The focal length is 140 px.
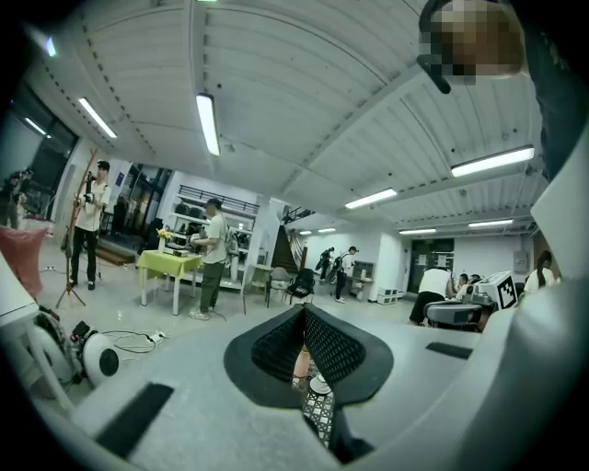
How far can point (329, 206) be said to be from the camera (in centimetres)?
446.8

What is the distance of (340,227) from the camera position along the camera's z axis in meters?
5.69

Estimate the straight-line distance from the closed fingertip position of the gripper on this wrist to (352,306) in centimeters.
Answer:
400.0

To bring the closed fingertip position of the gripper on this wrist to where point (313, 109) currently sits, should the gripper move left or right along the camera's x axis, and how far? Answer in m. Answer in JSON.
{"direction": "right", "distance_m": 0.170}

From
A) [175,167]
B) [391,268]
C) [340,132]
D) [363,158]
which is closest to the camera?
[340,132]

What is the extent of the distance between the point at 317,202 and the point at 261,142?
8.537ft

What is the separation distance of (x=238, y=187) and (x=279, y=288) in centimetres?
282.0

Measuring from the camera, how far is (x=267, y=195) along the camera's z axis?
3.70 metres

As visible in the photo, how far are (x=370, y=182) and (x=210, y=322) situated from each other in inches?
146.86

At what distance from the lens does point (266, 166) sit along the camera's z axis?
2.82 metres

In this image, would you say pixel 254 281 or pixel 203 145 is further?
pixel 254 281

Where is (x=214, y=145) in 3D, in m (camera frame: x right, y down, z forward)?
(-1.296, -1.395, 1.740)

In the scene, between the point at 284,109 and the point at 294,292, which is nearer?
the point at 284,109

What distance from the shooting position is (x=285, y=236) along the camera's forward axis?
566.3 centimetres

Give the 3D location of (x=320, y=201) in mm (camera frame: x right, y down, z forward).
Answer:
(686, -1071, 4277)

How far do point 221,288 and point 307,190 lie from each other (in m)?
3.27

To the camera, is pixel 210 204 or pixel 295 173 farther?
pixel 295 173

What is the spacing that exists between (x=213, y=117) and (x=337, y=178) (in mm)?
2440

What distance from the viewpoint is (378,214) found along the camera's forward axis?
4165 millimetres

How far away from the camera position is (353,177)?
8.600ft

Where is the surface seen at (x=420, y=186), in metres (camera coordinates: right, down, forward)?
(2.476, -1.018, 2.229)

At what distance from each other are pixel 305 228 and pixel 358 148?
3983 millimetres

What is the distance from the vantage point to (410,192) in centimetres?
244.5

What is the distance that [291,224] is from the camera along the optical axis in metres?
5.73

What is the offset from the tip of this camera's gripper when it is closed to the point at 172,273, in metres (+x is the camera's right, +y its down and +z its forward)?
(-1.554, 0.410, 1.221)

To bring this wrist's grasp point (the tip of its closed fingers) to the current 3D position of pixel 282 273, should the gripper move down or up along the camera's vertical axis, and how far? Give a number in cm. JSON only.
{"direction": "down", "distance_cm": 76.2}

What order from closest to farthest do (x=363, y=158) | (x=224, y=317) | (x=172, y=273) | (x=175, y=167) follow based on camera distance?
(x=172, y=273) < (x=224, y=317) < (x=363, y=158) < (x=175, y=167)
